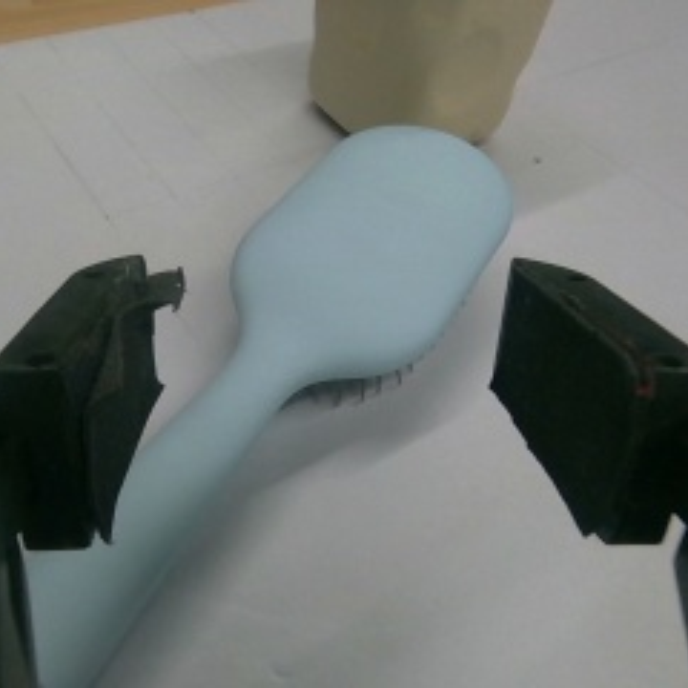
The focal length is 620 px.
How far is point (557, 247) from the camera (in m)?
0.27
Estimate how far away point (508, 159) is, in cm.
30.7
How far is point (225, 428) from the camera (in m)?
0.16
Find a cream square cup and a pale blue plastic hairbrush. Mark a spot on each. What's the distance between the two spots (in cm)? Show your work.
Cream square cup: pixel (425, 55), depth ~ 24.4 cm
Pale blue plastic hairbrush: pixel (362, 265), depth ~ 19.2 cm
Gap across the image ~ 9.4 cm
Depth gap = 24.4 - 19.2 = 5.2 cm
Straight-line distance = sqrt(gap across the image**2 + depth gap**2) = sqrt(9.4**2 + 5.2**2) = 10.7 cm
